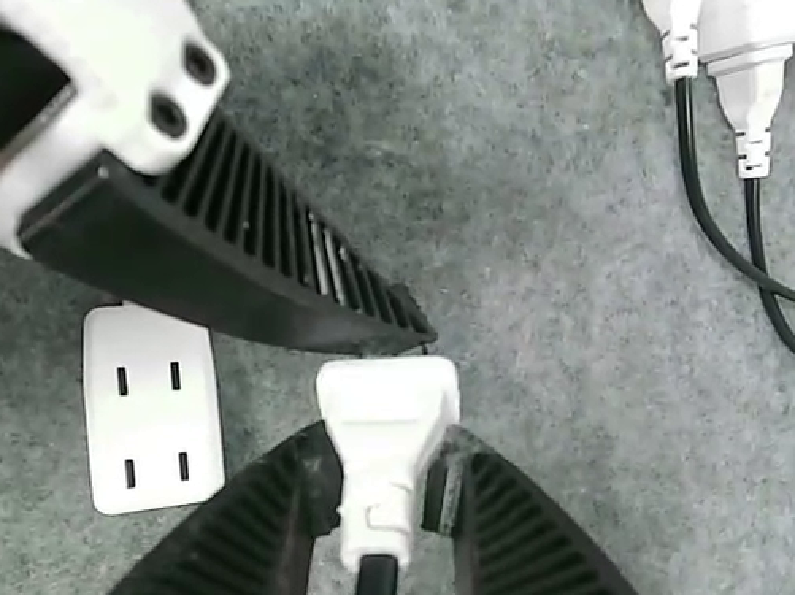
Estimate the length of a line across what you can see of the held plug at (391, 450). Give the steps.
Physical size ≈ 3.4 cm
Edge pixels: (385, 357), (398, 558)
Apparent size = sqrt((398 - 385)^2 + (558 - 357)^2) = 201 px
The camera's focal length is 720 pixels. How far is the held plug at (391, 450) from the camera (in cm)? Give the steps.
Distance from the camera = focal length * physical size / apparent size = 720 * 3.4 / 201 = 12.2 cm
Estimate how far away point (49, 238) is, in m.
0.090
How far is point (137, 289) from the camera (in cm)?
10.0
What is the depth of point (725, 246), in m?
0.245
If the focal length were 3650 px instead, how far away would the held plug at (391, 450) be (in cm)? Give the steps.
Distance from the camera = focal length * physical size / apparent size = 3650 * 3.4 / 201 = 61.7 cm
